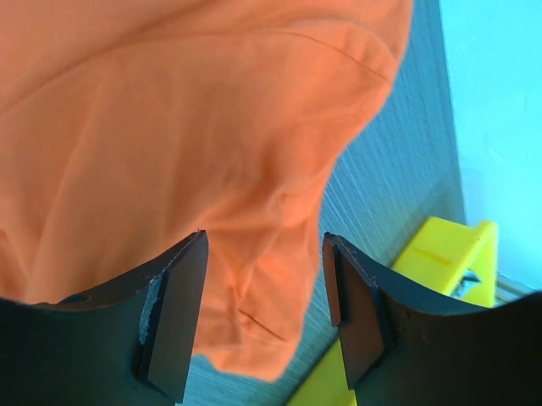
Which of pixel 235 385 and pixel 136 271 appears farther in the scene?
pixel 235 385

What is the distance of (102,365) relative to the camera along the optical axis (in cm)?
6.2

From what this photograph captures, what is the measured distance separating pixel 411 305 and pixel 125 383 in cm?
6.4

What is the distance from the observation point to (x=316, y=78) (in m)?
0.18

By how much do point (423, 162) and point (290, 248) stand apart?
191mm

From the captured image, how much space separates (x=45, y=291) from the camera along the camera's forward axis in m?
0.13

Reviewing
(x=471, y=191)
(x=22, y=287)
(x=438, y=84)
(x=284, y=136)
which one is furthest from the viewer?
(x=471, y=191)

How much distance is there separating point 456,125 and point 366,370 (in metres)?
0.32

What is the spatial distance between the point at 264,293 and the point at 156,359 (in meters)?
0.12

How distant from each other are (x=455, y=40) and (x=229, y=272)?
259 mm

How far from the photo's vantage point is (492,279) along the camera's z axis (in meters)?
0.39

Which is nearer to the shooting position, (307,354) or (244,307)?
(244,307)

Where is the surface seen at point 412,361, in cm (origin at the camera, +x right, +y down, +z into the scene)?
(2.7, 3.0, 6.2)

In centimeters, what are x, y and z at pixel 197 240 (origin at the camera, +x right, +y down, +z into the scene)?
(-3.0, 1.5, 13.2)

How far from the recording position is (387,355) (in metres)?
0.07

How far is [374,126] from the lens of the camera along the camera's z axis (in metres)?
0.25

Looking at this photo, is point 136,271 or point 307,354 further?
point 307,354

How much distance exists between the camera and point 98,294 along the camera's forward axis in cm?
7.8

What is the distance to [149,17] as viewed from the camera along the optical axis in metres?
0.13

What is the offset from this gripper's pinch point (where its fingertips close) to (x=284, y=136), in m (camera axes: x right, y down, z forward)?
(0.009, -0.053, 0.025)

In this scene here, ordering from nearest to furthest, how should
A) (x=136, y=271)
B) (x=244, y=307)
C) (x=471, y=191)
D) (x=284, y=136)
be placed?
(x=136, y=271) → (x=284, y=136) → (x=244, y=307) → (x=471, y=191)

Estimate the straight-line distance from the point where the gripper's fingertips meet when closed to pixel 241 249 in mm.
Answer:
35

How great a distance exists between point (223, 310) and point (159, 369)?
99mm

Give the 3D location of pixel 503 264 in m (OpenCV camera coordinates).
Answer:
(0.327, 0.087, 0.465)

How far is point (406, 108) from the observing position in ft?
0.89

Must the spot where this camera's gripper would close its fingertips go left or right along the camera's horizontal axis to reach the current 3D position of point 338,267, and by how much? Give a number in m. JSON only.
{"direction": "right", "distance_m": 0.028}

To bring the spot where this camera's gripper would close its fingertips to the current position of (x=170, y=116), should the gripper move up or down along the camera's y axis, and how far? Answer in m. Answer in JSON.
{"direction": "up", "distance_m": 0.055}
